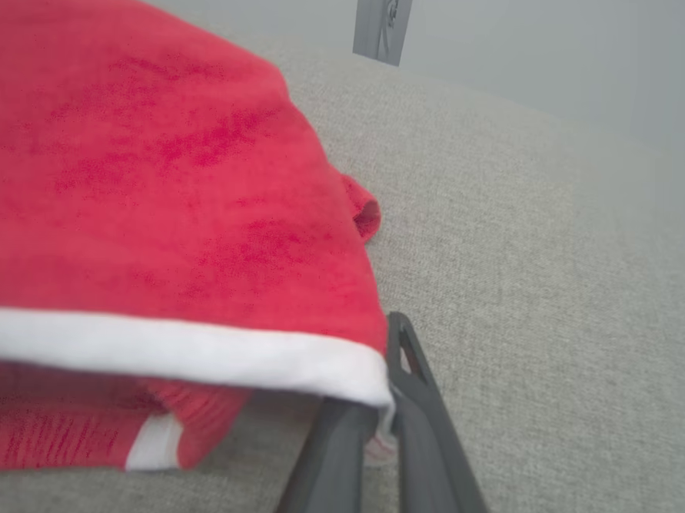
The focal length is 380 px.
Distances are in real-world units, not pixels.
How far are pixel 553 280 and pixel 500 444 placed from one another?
0.07m

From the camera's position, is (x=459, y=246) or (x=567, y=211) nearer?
(x=459, y=246)

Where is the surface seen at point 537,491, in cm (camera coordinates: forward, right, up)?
(9.5, 5.4, -6.6)

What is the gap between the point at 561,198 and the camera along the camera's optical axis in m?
0.19

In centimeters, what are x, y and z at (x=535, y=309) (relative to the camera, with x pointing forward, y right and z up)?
(13.5, 7.2, -2.0)

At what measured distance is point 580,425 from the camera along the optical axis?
10.8 centimetres

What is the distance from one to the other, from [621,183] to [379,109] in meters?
0.15

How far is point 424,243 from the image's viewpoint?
5.97 inches

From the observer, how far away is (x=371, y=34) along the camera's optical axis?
540 mm

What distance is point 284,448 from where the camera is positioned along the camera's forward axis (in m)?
0.10

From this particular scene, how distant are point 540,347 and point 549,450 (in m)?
0.04

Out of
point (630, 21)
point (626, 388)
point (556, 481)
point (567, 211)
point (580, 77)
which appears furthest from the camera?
point (580, 77)

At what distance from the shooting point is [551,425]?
0.11 metres

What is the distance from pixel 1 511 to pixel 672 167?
356mm

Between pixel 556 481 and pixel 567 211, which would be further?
pixel 567 211

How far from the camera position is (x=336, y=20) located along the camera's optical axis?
1.764 feet

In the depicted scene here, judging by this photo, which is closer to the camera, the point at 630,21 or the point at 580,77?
the point at 630,21

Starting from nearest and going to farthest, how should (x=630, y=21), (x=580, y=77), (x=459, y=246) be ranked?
(x=459, y=246) < (x=630, y=21) < (x=580, y=77)

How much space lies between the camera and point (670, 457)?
0.10 m

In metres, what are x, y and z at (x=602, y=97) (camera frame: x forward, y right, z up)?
(0.485, 0.342, 0.211)

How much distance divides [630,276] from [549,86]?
0.45 m

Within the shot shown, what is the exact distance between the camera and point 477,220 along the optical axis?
16.6 cm

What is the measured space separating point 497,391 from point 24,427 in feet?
0.41
